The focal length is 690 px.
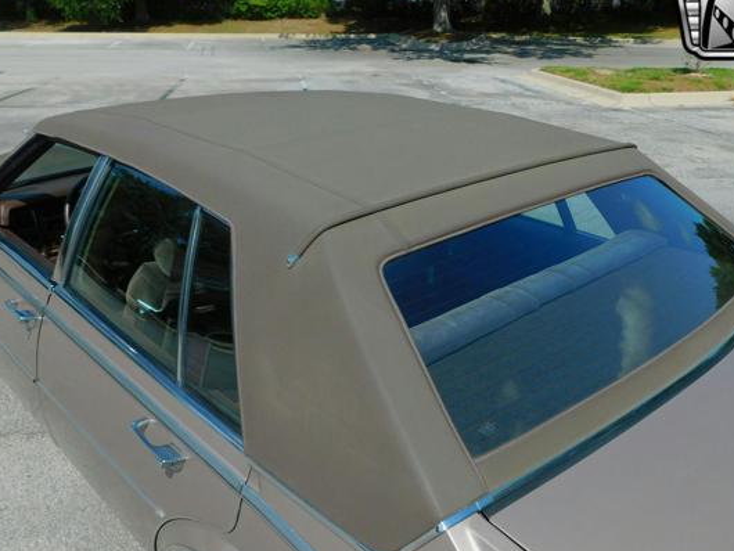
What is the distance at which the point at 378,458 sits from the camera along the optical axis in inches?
50.2

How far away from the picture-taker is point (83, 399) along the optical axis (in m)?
2.14

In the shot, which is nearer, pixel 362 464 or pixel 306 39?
pixel 362 464

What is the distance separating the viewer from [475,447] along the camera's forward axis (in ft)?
4.49

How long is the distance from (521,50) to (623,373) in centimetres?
2412

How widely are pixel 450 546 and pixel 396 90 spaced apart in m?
14.3

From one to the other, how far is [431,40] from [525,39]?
3.94 metres

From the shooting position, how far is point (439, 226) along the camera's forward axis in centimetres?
157

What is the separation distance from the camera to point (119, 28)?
3263cm

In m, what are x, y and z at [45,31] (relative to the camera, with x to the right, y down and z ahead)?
(-14.86, -11.28, 31.54)

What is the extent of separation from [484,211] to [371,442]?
653mm

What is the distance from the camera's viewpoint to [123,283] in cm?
219

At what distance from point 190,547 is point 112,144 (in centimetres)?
123

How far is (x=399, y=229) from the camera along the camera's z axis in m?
1.53

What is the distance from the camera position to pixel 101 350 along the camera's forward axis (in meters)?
2.07

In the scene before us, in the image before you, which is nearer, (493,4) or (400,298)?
(400,298)

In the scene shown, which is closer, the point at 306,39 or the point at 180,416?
the point at 180,416

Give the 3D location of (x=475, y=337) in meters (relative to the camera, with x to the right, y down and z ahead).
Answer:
(0.27, 0.15, 1.70)

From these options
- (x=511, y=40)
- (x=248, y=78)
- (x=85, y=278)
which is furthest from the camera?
(x=511, y=40)

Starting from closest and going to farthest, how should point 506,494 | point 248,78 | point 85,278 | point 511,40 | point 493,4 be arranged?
point 506,494
point 85,278
point 248,78
point 511,40
point 493,4

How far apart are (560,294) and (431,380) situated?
26.1 inches

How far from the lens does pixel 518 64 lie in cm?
2027

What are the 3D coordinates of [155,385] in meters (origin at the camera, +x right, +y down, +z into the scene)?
(-0.57, 0.30, 1.86)
